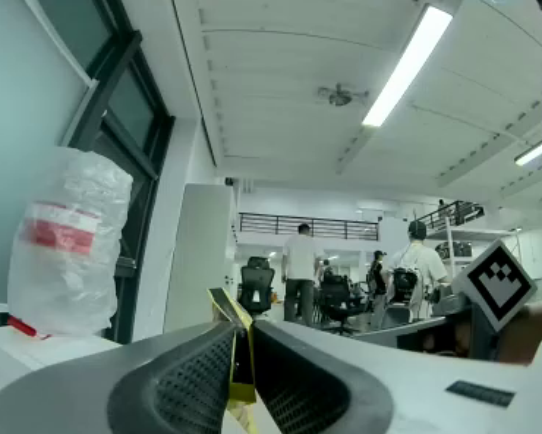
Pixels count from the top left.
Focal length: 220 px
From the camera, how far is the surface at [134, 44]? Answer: 42.8 in
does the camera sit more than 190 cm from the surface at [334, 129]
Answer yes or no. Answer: yes
